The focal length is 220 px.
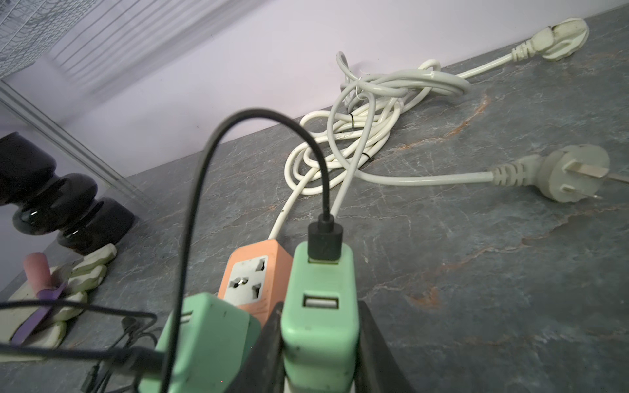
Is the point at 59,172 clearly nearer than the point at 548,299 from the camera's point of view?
No

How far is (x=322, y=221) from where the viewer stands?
8.7 cm

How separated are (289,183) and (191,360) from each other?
186 mm

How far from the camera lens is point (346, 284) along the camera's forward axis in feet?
0.263

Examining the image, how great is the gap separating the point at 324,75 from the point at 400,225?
30.0 cm

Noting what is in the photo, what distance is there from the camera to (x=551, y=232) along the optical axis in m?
0.137

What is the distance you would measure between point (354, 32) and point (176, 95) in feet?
1.271

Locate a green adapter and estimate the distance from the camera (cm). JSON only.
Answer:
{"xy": [318, 272], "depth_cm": 8.4}

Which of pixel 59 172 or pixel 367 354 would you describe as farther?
pixel 59 172

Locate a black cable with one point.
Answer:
(324,242)

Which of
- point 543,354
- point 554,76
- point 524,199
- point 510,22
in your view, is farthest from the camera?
point 510,22

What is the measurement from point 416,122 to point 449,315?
0.197 m

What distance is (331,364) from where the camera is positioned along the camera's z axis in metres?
0.070

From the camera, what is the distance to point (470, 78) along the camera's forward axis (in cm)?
27.7

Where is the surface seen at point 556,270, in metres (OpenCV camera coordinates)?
(0.136, 0.042, 0.124)

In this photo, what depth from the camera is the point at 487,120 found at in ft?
0.716

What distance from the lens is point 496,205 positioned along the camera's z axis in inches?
6.32

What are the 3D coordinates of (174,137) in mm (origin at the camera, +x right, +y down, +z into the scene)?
(-355, -126, 550)

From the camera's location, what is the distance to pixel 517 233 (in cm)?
14.4
